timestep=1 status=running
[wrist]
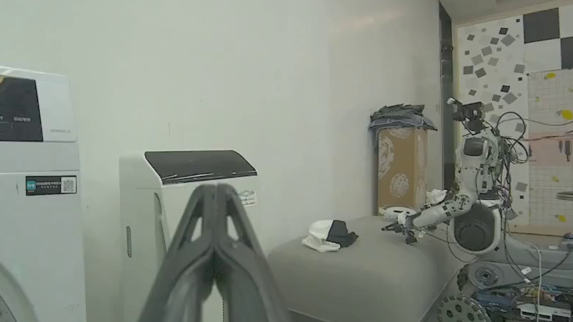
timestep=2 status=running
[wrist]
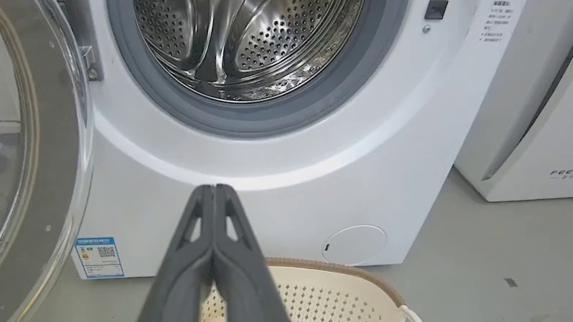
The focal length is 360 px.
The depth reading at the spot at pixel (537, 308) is 70.1 centimetres.
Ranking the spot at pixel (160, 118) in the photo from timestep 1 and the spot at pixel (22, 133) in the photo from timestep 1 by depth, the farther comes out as the spot at pixel (160, 118) in the photo from timestep 1.
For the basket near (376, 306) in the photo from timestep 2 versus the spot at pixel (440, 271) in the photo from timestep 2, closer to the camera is the basket near (376, 306) in the photo from timestep 2.
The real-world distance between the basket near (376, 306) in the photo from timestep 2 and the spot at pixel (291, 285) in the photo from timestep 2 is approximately 12.2 centimetres.
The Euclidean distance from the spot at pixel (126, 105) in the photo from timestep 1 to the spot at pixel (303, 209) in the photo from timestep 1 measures 101.9 centimetres.
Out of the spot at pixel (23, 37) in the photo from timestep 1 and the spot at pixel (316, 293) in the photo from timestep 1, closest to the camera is the spot at pixel (23, 37) in the photo from timestep 1.
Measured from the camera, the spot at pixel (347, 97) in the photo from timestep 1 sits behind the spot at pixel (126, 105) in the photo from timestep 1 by 118.1 centimetres.
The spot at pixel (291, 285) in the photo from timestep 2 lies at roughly 54.4 centimetres from the camera.
